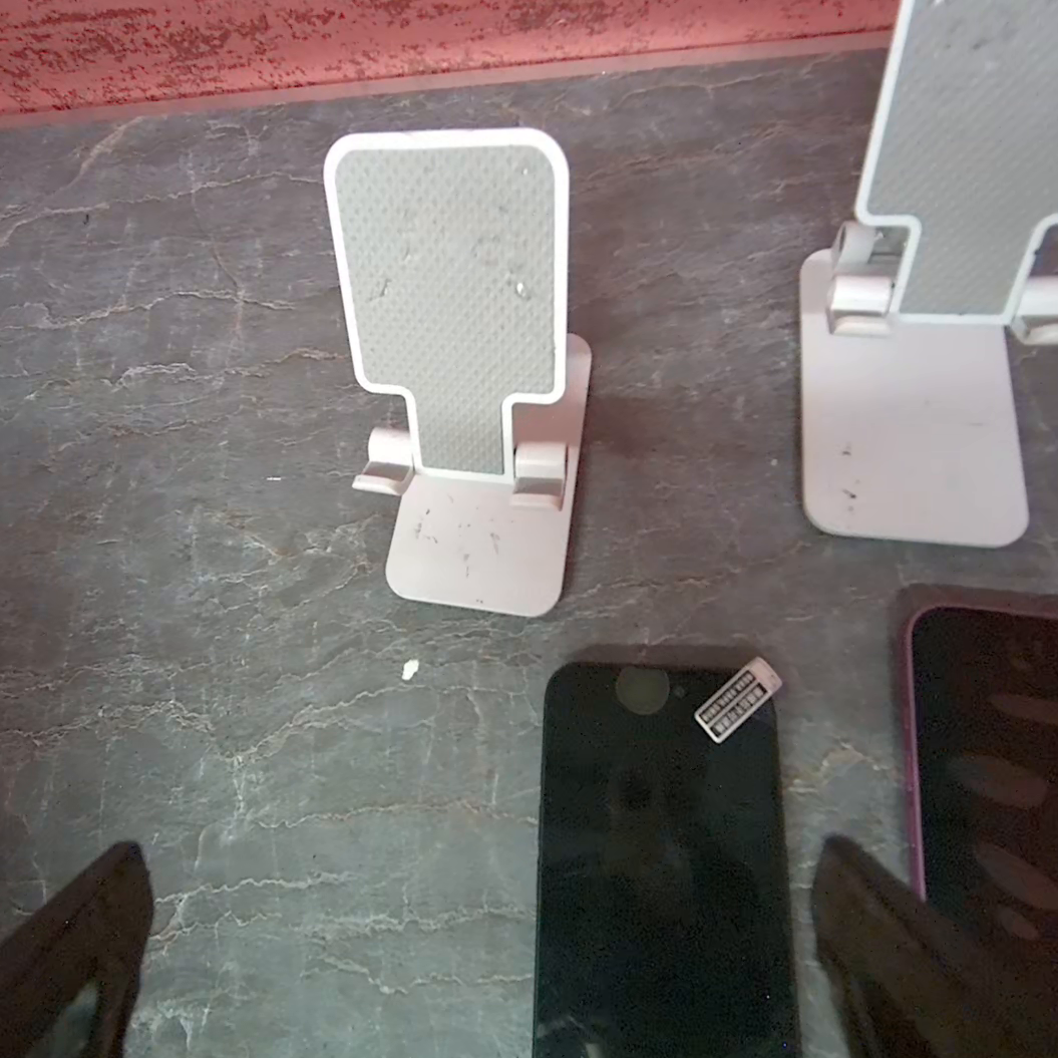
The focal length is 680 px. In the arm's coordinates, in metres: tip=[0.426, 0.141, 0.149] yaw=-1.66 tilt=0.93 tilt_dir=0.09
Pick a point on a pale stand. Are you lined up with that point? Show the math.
Pale stand: pixel (444, 204)
Where the gripper would land if it went straight down: (560, 859)
Gap right in the image ≈ -0.010 m
Gap up in the image ≈ 0.146 m
Image right, in the arm's axes = (cos(yaw), sin(yaw)) = (cos(-1.66), sin(-1.66)) = (-0.089, -0.996)
Image up, in the arm's axes = (-sin(yaw), cos(yaw)) = (0.996, -0.089)
Move = gap right × image right + gap up × image up = -0.010 × (-0.089, -0.996) + 0.146 × (0.996, -0.089) = (0.146, -0.003) m
Target = tip + move = (0.426, 0.141) + (0.146, -0.003) = (0.572, 0.138) m
Distance to move = √(0.146² + (-0.003)²) = 0.146 m
Lined up (within 0.02 m)? 0.146 ≥ 0.02, so no
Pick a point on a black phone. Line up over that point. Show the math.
Black phone: pixel (665, 964)
Where the gripper would land if it went straight down: (560, 859)
Gap right in the image ≈ 0.028 m
Gap up in the image ≈ -0.025 m
Image right, in the arm's axes = (cos(yaw), sin(yaw)) = (cos(-1.66), sin(-1.66)) = (-0.089, -0.996)
Image up, in the arm's axes = (-sin(yaw), cos(yaw)) = (0.996, -0.089)
Move = gap right × image right + gap up × image up = 0.028 × (-0.089, -0.996) + (-0.025) × (0.996, -0.089) = (-0.027, -0.026) m
Target = tip + move = (0.426, 0.141) + (-0.027, -0.026) = (0.399, 0.115) m
Distance to move = √((-0.027)² + (-0.026)²) = 0.037 m
Lined up already (within 0.02 m)? 0.037 ≥ 0.02, so no
